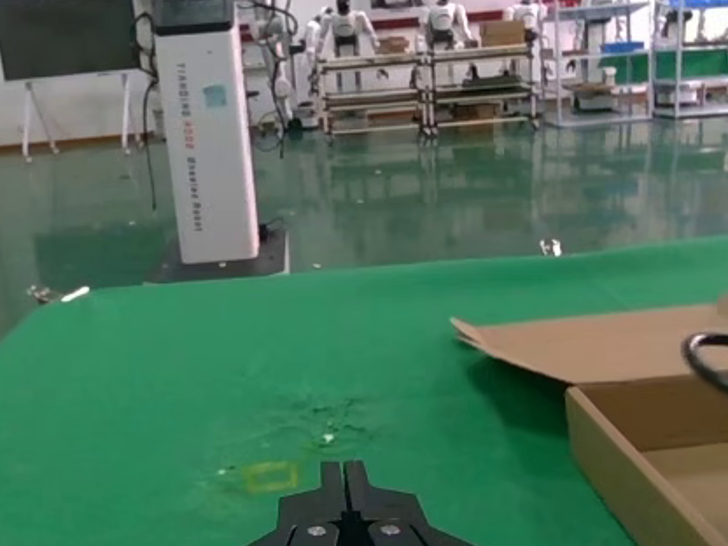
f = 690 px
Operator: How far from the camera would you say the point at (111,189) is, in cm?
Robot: About 478.9 centimetres
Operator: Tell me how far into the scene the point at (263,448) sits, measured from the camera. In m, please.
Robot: About 0.549 metres
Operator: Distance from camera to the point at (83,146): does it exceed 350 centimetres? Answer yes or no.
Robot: Yes
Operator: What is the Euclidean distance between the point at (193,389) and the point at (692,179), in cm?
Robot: About 406.6 centimetres
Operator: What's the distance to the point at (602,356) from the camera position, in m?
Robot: About 0.610 metres
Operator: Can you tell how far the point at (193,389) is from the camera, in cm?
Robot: About 64.1 centimetres
